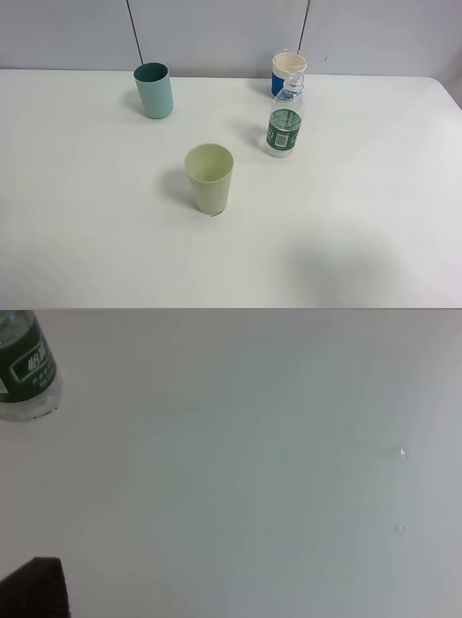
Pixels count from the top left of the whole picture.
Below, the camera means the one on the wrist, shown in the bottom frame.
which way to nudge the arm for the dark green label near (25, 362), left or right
left
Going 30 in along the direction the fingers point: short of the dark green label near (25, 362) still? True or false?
False
